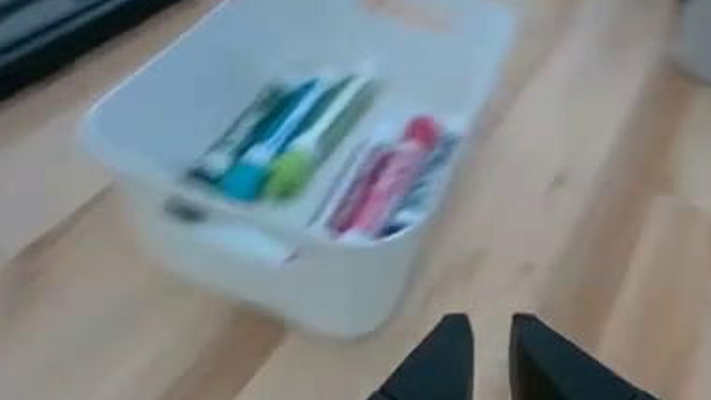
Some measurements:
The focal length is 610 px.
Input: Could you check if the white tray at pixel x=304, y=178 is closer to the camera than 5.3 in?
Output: no
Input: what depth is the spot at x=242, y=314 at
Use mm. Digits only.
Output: 289
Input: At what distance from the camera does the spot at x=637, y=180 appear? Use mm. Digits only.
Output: 364
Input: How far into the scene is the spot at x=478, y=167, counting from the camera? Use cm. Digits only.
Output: 36.5
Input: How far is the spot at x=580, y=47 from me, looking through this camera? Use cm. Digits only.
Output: 46.5
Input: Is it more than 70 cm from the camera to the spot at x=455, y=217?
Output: no
